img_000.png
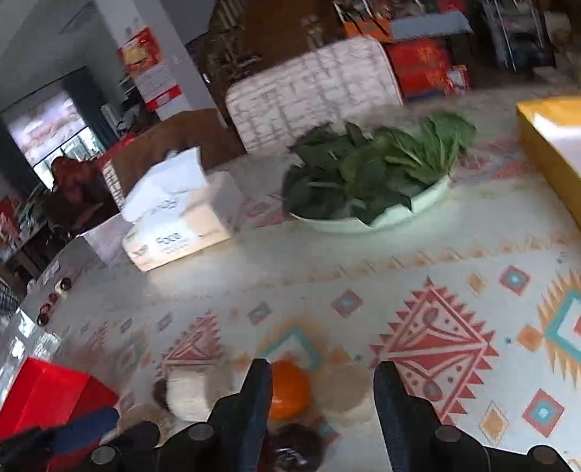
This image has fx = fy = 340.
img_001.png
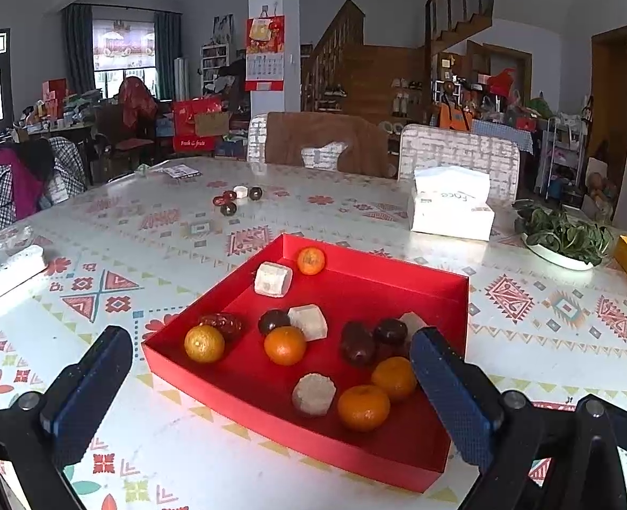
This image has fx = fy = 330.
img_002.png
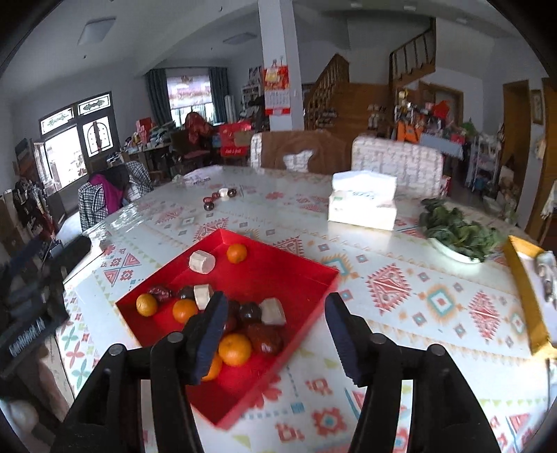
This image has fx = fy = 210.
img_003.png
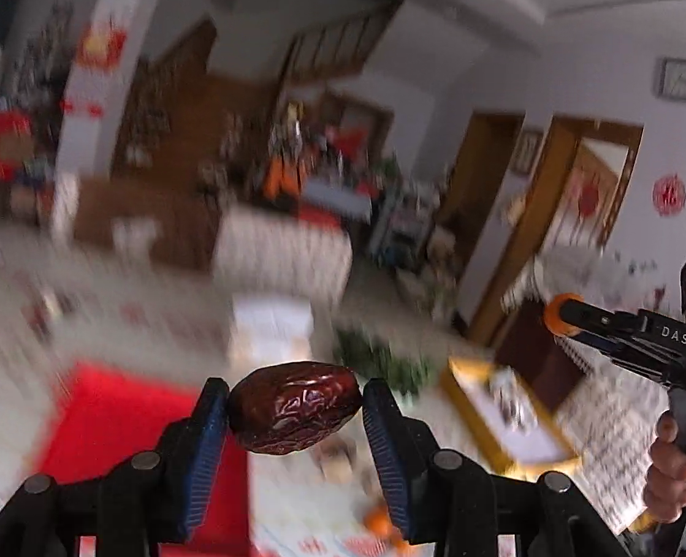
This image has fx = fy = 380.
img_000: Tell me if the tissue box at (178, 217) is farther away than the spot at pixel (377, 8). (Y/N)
N

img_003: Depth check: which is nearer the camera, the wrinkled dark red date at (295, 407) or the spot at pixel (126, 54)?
The nearer one is the wrinkled dark red date at (295, 407).

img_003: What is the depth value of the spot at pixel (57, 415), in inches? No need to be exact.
The depth is 13 in.

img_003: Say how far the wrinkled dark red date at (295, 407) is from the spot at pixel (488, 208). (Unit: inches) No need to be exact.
I get 147 in.

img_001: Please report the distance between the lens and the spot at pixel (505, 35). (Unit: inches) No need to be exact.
130 in from the camera.

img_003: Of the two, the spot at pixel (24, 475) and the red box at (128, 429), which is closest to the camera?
That would be the spot at pixel (24, 475).

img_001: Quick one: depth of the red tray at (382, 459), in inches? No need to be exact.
Looks like 6 in.

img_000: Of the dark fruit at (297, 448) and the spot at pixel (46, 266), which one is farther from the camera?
The spot at pixel (46, 266) sits farther back.

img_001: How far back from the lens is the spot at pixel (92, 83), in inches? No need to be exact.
It's about 164 in away.

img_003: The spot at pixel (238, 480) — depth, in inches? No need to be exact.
The spot at pixel (238, 480) sits about 15 in away.

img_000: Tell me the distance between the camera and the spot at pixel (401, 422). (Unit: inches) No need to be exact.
Around 3 in.

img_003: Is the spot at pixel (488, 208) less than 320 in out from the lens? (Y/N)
Y

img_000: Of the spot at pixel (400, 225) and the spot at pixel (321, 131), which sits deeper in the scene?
That would be the spot at pixel (321, 131).

